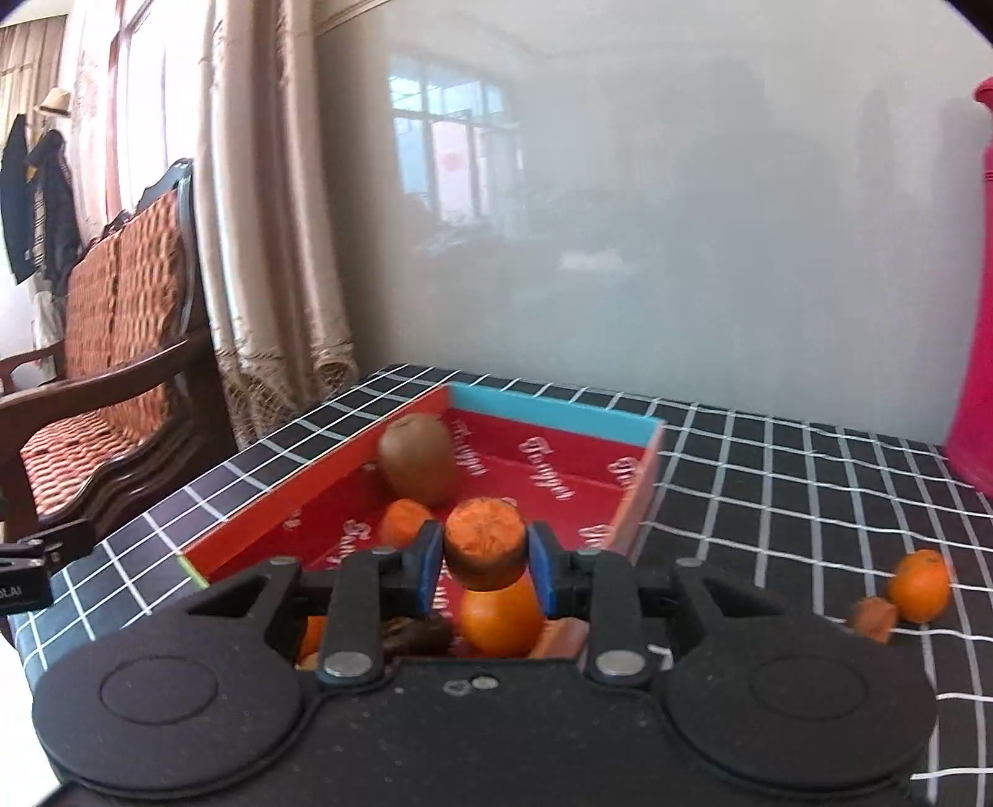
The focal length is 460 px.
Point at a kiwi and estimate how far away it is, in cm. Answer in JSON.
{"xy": [419, 466], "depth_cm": 27.8}
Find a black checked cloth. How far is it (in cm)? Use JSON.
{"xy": [812, 511], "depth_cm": 26.2}
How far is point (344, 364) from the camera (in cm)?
63.1
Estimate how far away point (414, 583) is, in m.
0.09
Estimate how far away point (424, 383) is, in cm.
52.2
